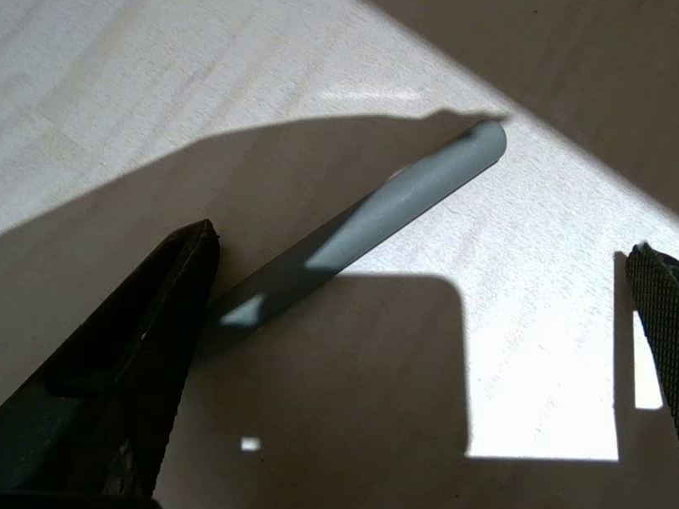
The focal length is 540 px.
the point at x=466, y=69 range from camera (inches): 5.6
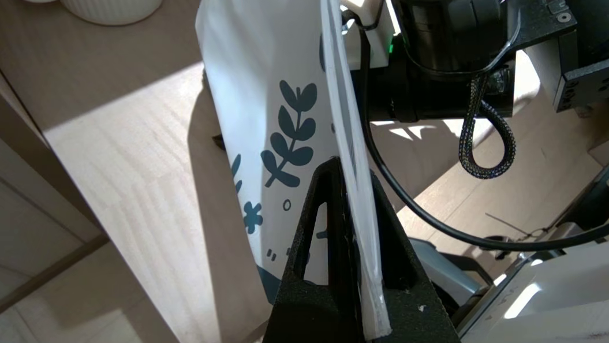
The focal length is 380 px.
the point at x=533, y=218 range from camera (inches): 49.8
